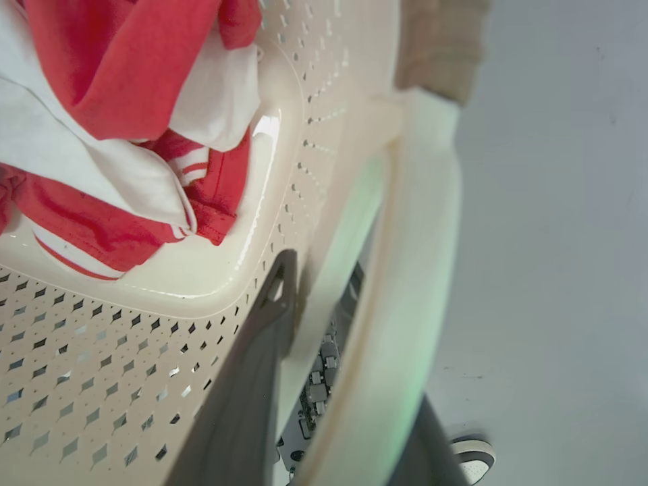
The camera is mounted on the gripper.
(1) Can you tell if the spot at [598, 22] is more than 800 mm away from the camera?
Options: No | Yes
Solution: No
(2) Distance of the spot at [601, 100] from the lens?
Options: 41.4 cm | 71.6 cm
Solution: 41.4 cm
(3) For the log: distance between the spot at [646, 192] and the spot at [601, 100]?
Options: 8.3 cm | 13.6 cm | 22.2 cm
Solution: 13.6 cm
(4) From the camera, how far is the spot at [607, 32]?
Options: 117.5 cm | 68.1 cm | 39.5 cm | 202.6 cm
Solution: 39.5 cm
